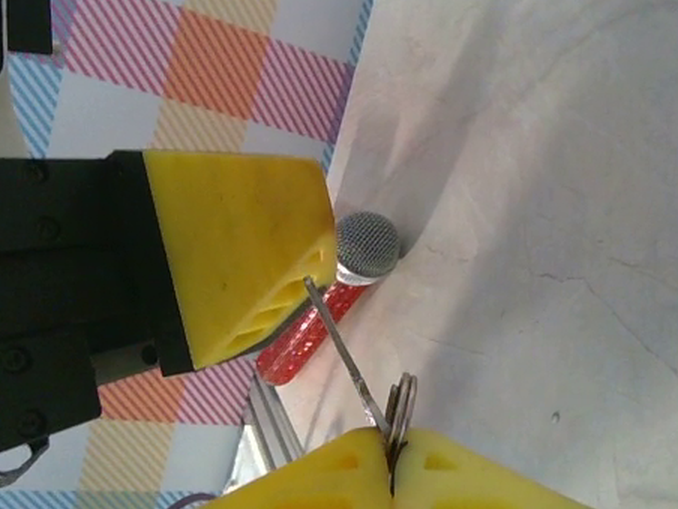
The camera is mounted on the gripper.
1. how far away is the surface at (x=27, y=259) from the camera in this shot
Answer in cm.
It's about 14.9 centimeters away.
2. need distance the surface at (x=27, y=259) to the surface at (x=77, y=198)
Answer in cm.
About 2.0 centimeters, straight-line.
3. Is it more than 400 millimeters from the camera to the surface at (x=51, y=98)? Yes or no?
yes
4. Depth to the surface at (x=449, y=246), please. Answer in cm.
Roughly 35.0 centimeters.
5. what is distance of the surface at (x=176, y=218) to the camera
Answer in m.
The surface at (x=176, y=218) sits about 0.147 meters away.
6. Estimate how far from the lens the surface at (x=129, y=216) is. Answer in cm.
The depth is 16.0 centimeters.
